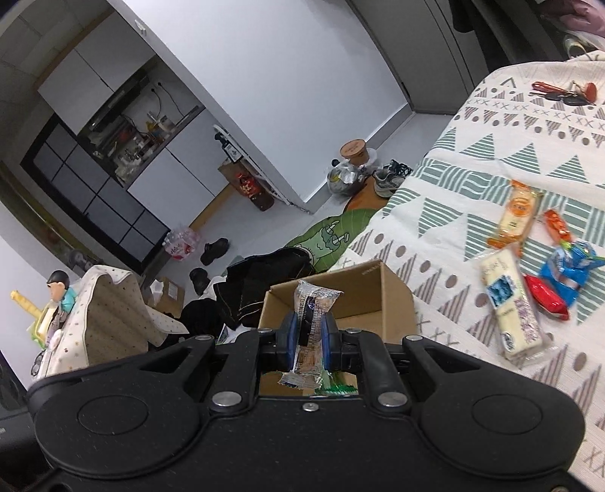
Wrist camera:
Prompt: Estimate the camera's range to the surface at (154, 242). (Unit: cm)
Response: 259.3

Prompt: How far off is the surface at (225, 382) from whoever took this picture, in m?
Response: 0.062

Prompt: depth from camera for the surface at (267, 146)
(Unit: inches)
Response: 46.9

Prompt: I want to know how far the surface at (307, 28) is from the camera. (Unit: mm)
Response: 1031

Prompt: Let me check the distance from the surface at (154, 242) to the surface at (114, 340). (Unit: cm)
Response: 211.6

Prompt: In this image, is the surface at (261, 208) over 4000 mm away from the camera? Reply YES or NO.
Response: NO.

